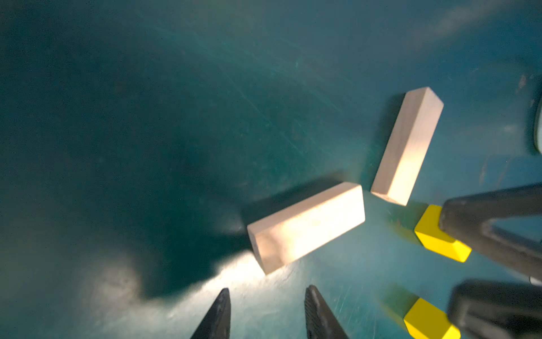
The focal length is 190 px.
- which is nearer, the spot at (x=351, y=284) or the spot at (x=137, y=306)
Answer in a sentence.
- The spot at (x=137, y=306) is the nearer one.
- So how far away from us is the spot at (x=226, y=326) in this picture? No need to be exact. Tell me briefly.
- 82 mm, roughly.
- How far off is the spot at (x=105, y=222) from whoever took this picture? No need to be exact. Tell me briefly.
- 82 mm from the camera.
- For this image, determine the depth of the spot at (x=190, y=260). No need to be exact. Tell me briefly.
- 99 mm from the camera.
